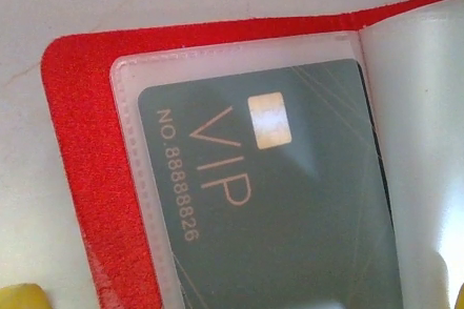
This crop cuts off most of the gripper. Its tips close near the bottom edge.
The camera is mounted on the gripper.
1. the dark grey VIP card at (261, 247) relative to the jaws, all three axes please
A rough figure will do.
right by 3 millimeters, up by 13 millimeters, forward by 4 millimeters
